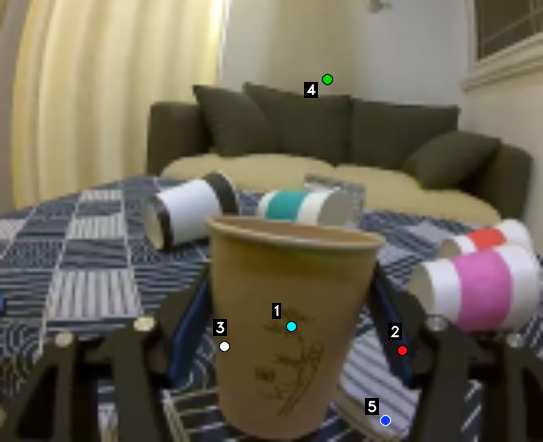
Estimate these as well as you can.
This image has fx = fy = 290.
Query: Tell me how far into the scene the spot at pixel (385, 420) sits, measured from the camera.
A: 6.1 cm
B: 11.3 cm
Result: B
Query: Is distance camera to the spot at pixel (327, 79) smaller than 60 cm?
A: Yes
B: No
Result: B
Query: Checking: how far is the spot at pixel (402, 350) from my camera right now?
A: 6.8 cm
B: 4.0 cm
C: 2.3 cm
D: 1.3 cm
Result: A
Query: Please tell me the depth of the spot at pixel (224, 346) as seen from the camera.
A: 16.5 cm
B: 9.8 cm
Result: B
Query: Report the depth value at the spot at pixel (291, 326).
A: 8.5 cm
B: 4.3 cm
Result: A
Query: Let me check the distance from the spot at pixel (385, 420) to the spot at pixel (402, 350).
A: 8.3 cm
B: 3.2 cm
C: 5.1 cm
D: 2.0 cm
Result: A
